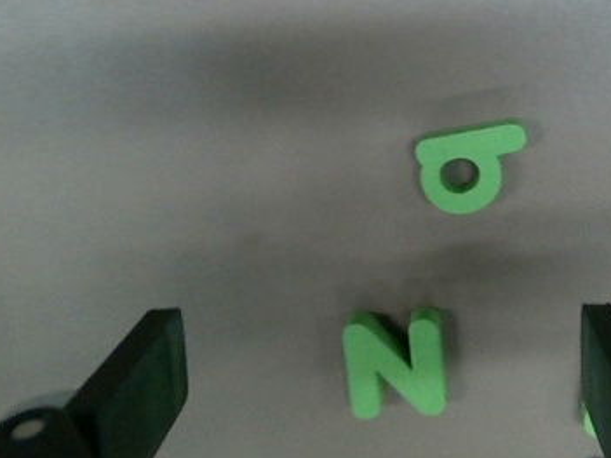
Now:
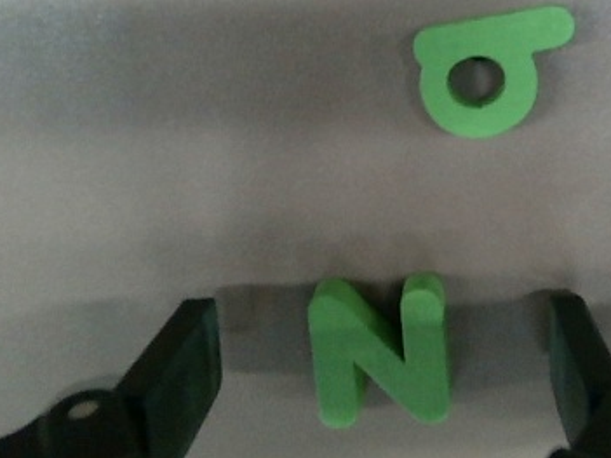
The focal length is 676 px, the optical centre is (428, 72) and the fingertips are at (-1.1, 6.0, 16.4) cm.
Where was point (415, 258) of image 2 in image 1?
[419, 296]
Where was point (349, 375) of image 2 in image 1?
[373, 381]
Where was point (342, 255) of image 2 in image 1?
[367, 294]
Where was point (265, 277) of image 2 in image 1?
[311, 311]
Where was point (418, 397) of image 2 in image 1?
[423, 397]
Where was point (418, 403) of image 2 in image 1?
[422, 401]
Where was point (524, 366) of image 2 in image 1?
[500, 375]
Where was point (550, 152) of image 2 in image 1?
[514, 222]
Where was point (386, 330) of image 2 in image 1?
[399, 348]
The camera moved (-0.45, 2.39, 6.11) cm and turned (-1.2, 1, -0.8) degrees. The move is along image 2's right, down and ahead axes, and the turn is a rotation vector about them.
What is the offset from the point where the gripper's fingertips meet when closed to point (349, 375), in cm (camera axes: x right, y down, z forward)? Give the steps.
Match in image 1: (373, 381)
Lens distortion: small
Corrected for the turn = (373, 381) rotated by (1.2, -1, 0.8) degrees = (357, 364)
Shift in y = 364 - 375 = -11 px
Pixels from centre = 364 - 72 = 292 px
Depth = (focal length × move down - pixels from centre × move ahead) / shift = (676 × 2.39 - 292 × 6.11) / (-11) = (1615.64 - 1784.12) / (-11) = -168.48 / (-11) = 15.3 cm
Right of the camera = (x - centre x) × depth / focal length = (349 - 428) × 15.3 / 676 = -1.8 cm
Down from the camera = (y - centre y) × depth / focal length = (375 - 72) × 15.3 / 676 = 6.9 cm
From the fingertips = (right, down, depth) - fingertips = (-1.8, 6.9, 15.3) - (-1.1, 6.0, 16.4) = (-0.7, 0.9, -1.1) cm
Between the fingers? yes
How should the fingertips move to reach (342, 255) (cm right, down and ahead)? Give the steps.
Match in image 1: (367, 294)
Lens distortion: small
Corrected for the turn = (367, 294) rotated by (1.2, -1, 0.8) degrees = (353, 278)
Shift in y = 278 - 255 = 23 px
Pixels from centre = 278 - 72 = 206 px
Depth = (focal length × move down - pixels from centre × move ahead) / shift = (676 × 2.39 - 206 × 6.11) / 23 = (1615.64 - 1258.66) / 23 = 356.98 / 23 = 15.5 cm
Right of the camera = (x - centre x) × depth / focal length = (342 - 428) × 15.5 / 676 = -2.0 cm
Down from the camera = (y - centre y) × depth / focal length = (255 - 72) × 15.5 / 676 = 4.2 cm
From the fingertips = (right, down, depth) - fingertips = (-2.0, 4.2, 15.5) - (-1.1, 6.0, 16.4) = (-0.9, -1.8, -0.9) cm
Between the fingers? maybe
